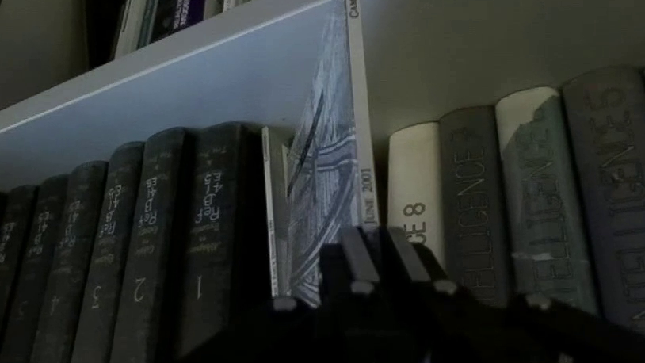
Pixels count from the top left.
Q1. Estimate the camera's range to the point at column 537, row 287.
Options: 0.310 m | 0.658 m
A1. 0.310 m

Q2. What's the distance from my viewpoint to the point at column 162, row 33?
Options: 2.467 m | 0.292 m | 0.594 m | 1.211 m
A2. 0.594 m

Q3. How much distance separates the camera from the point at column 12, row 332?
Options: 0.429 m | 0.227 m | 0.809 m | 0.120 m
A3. 0.429 m

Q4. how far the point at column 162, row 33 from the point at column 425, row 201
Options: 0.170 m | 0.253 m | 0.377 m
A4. 0.377 m

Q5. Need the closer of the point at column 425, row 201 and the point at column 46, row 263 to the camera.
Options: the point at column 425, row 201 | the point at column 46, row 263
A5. the point at column 425, row 201

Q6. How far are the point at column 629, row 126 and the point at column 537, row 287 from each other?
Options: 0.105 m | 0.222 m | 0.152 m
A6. 0.105 m

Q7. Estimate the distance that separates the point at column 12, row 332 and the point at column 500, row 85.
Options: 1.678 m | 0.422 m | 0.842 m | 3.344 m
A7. 0.422 m

